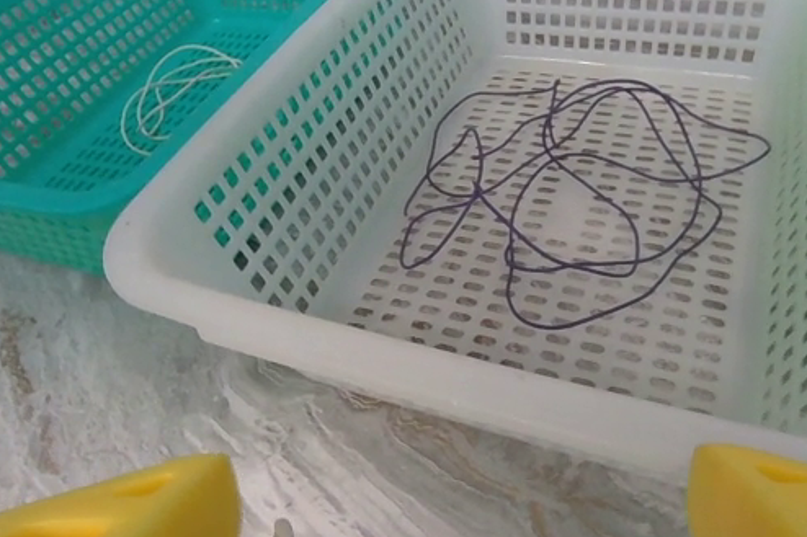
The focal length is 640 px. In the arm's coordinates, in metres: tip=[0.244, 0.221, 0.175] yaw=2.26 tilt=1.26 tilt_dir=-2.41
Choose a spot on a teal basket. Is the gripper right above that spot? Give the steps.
Teal basket: pixel (28, 198)
Where the gripper would land: below the image
Offset right in the image ≈ -0.176 m
Offset up in the image ≈ 0.149 m
Image right, in the arm's axes = (cos(yaw), sin(yaw)) = (cos(2.26), sin(2.26)) = (-0.636, 0.772)
Image up, in the arm's axes = (-sin(yaw), cos(yaw)) = (-0.772, -0.636)
Move = offset right × image right + offset up × image up = -0.176 × (-0.636, 0.772) + 0.149 × (-0.772, -0.636) = (-0.003, -0.231) m
Goal = tip + move = (0.244, 0.221) + (-0.003, -0.231) = (0.241, -0.010) m
Distance to move = √((-0.003)² + (-0.231)²) = 0.231 m
Lined up (within 0.02 m)? 0.231 ≥ 0.02, so no
